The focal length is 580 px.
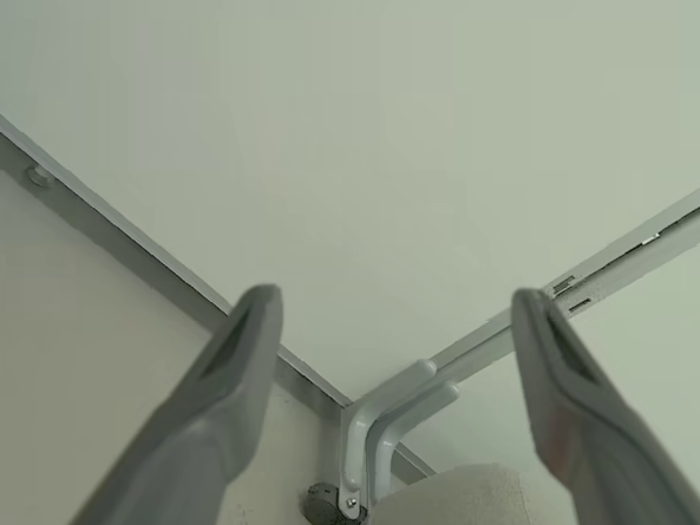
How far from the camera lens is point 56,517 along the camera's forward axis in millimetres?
574

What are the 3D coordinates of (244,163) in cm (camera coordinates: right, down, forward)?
(-13.3, -12.8, 75.5)

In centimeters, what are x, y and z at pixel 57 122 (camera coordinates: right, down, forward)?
(-35.9, -17.4, 72.8)

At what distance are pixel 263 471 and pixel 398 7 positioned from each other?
0.646m

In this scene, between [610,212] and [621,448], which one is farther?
[610,212]

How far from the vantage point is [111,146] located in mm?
745

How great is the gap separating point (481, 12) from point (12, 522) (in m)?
0.713

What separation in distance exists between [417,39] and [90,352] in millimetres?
547

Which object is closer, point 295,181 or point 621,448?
point 621,448

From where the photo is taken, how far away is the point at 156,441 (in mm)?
76

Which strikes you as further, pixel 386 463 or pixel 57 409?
pixel 386 463

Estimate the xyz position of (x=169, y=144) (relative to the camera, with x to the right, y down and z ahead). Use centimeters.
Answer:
(-22.6, -14.9, 74.2)

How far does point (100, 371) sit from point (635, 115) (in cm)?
73.9

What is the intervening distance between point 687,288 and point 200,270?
2.398 ft

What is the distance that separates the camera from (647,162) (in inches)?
29.39

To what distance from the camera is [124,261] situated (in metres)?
0.868

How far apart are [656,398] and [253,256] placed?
2.400 feet

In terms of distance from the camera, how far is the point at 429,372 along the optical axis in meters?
0.930

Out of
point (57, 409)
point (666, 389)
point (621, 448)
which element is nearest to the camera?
point (621, 448)

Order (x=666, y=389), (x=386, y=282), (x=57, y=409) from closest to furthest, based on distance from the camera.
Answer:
(x=57, y=409) < (x=386, y=282) < (x=666, y=389)

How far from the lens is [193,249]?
0.825 m

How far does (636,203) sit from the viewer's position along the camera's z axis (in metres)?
0.780

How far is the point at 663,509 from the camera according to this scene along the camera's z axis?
2.48 inches
